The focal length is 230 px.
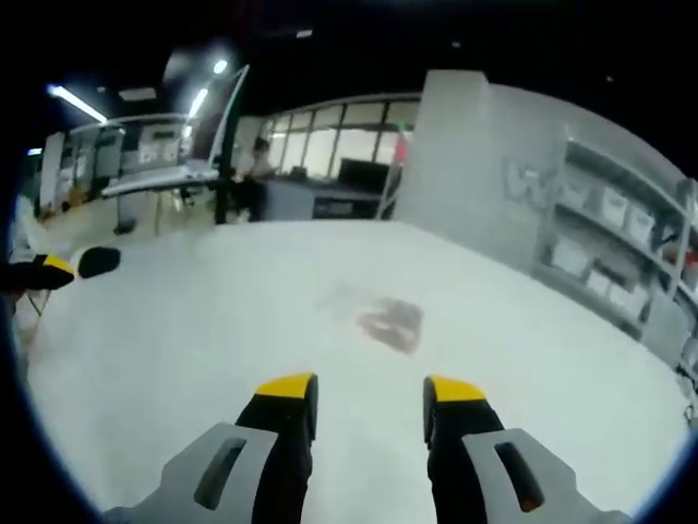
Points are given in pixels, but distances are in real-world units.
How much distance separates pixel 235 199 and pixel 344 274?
2686mm

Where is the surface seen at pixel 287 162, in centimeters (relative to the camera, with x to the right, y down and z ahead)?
(-170.6, -242.4, 455.0)

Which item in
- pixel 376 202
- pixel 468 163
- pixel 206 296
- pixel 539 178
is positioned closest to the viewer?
pixel 206 296

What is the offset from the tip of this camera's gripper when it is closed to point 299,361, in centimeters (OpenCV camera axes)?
(-7.0, 2.7, 6.6)

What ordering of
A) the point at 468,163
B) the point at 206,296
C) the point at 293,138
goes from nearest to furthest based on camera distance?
the point at 206,296
the point at 468,163
the point at 293,138

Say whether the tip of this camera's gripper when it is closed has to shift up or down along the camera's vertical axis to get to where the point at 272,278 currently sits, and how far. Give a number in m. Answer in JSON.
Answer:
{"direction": "up", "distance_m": 0.044}

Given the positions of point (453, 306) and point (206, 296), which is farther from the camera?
point (453, 306)

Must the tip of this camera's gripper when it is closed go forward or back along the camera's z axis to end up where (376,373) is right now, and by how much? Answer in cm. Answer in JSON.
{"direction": "forward", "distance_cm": 7.5}

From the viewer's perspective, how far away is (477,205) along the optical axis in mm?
2255

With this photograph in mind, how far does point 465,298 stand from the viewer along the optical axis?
412 millimetres

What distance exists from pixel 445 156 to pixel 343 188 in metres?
1.225

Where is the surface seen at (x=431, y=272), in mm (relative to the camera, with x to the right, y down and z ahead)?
(150, 3, 502)

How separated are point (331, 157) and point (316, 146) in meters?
0.503

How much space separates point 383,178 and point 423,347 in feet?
9.005

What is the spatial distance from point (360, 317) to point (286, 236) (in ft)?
1.032

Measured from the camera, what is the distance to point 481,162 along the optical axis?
6.930ft

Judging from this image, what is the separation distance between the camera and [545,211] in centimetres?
181.8

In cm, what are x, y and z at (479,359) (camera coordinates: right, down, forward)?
(14.2, 10.9, 24.6)

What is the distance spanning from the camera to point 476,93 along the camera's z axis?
1.861 meters

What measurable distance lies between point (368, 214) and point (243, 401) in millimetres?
2606

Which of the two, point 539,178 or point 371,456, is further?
point 539,178

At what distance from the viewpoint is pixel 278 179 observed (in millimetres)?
2283

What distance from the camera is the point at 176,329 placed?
173 mm

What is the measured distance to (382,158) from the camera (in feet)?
10.992

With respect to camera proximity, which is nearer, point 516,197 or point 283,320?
point 283,320

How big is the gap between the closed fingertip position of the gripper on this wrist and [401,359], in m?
0.110

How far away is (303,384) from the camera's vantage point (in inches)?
3.63
